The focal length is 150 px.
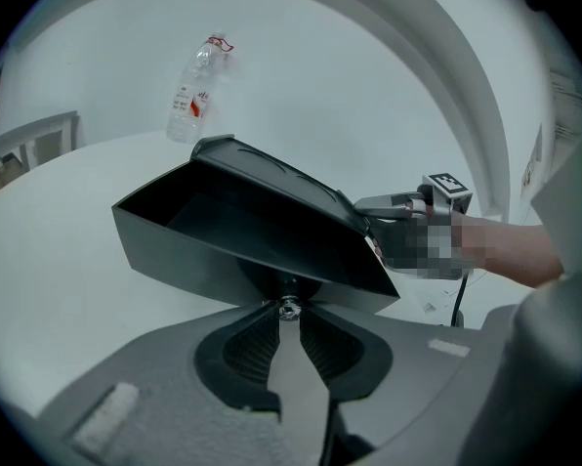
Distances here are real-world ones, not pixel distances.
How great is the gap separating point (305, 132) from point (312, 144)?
4.2 cm

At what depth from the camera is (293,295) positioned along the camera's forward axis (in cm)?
10.6

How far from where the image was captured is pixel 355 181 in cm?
47.4

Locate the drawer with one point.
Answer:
(217, 228)

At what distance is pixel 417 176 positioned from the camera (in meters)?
0.442

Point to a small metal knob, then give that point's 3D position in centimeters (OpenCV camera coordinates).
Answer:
[288, 309], at (-0.1, 5.5, 10.0)

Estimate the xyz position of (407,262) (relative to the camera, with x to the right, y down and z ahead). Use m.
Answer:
(0.176, 0.044, 0.188)

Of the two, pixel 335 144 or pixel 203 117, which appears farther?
pixel 335 144

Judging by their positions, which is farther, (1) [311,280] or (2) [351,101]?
(2) [351,101]

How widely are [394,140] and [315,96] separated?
0.934ft

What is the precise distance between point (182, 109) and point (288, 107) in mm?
275

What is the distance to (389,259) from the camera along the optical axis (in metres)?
0.204

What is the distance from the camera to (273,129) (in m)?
0.368

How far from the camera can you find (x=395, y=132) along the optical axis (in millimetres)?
361

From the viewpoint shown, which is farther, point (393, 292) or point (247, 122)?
point (247, 122)

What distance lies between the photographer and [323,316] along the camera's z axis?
0.085m

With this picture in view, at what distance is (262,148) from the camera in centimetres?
39.4

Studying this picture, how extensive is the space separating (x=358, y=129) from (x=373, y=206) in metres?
0.341

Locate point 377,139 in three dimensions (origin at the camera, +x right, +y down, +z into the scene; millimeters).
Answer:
(275, -295, 383)
